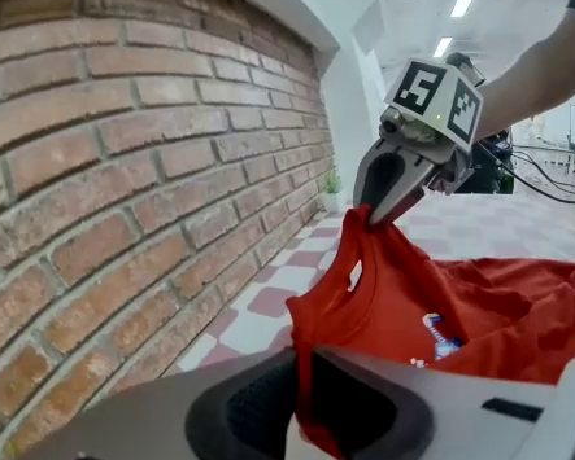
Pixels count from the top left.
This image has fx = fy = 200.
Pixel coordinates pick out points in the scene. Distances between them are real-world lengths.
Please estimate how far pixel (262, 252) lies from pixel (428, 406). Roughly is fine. Roughly 43 cm.
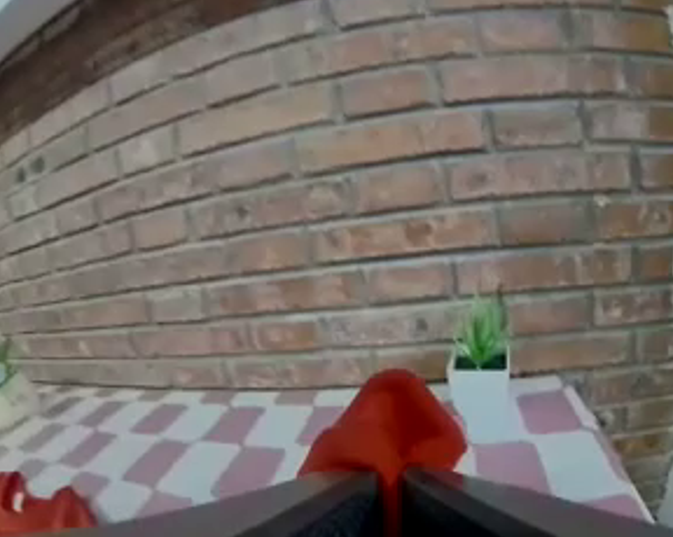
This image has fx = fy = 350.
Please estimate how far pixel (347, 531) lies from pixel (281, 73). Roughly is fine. Roughly 49 cm.
